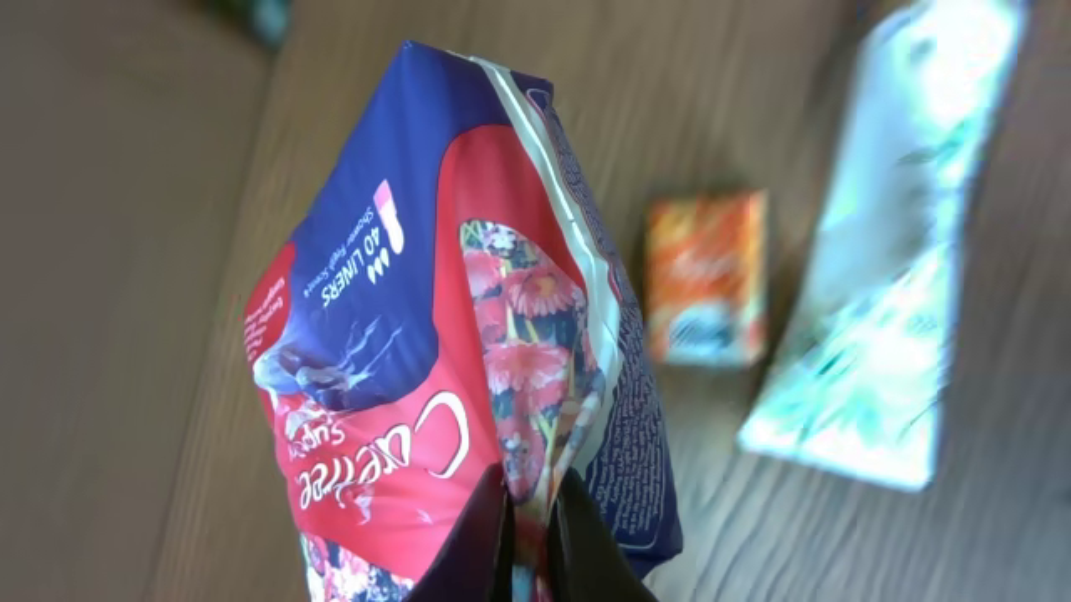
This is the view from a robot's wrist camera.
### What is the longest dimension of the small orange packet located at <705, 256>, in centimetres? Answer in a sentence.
The real-world length of the small orange packet located at <705, 256> comes to approximately 7.5 centimeters.

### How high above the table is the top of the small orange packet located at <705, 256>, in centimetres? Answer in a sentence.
Measured up from the table, the highest point of the small orange packet located at <705, 256> is at 2.6 centimeters.

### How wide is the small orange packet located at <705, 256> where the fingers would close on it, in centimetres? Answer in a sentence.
The real width of the small orange packet located at <705, 256> is roughly 5.1 centimeters.

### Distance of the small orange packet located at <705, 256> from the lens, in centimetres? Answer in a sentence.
The small orange packet located at <705, 256> has a depth from the camera of 24.4 centimeters.

